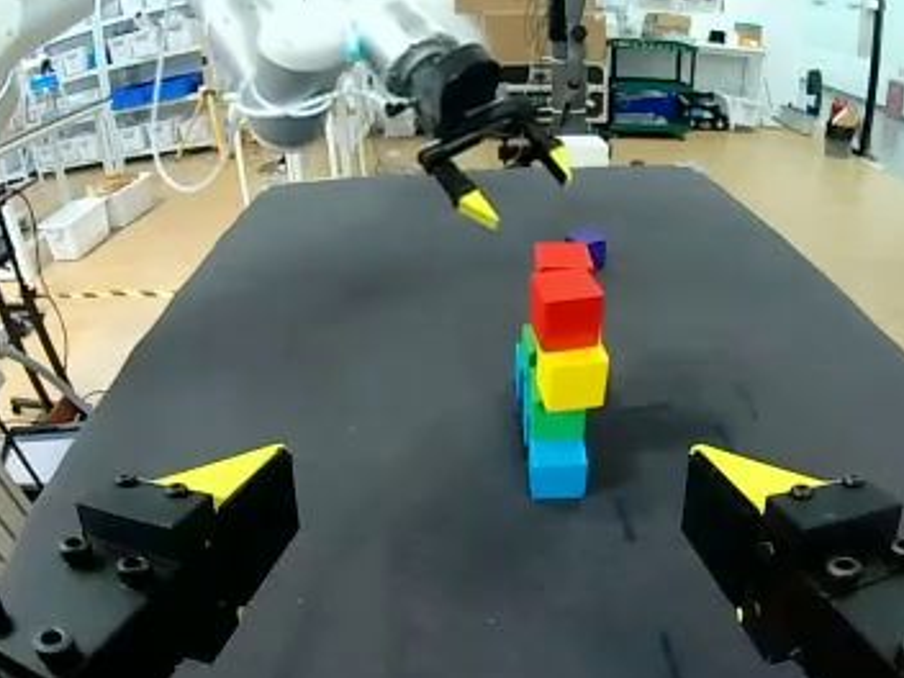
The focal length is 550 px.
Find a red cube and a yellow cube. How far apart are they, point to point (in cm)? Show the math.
Red cube: at (571, 301), depth ~ 25.5 cm
Yellow cube: at (571, 378), depth ~ 26.3 cm
Offset in the image plane ~ 3.9 cm
Depth offset = 26.3 - 25.5 = 0.8 cm
Total distance = sqrt(offset in the image plane**2 + depth offset**2) = sqrt(3.9**2 + 0.8**2) = 4.0 cm
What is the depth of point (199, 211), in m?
2.729
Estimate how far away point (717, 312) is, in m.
0.459
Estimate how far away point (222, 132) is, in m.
3.661
